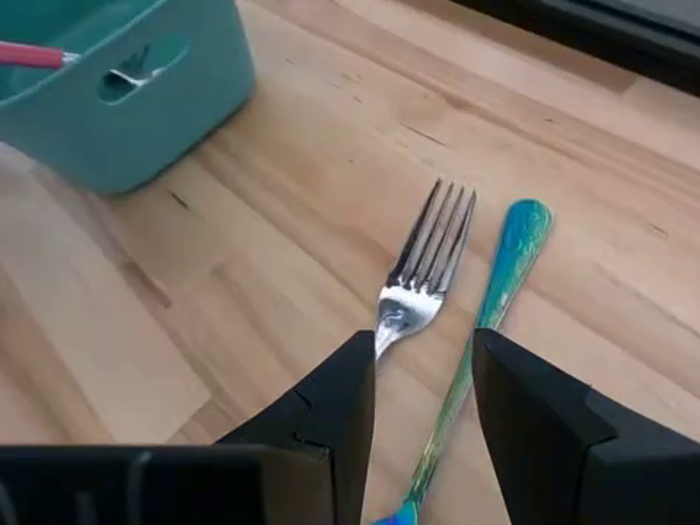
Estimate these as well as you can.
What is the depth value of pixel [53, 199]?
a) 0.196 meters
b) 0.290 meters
b)
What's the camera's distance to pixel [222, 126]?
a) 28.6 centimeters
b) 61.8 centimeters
a)
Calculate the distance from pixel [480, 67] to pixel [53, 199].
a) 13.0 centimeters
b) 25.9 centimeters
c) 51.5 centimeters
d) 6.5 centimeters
b)
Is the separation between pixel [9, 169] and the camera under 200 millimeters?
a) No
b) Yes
a)
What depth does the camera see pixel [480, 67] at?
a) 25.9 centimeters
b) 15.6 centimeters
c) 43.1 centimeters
a)
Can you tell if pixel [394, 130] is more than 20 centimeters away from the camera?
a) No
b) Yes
b)
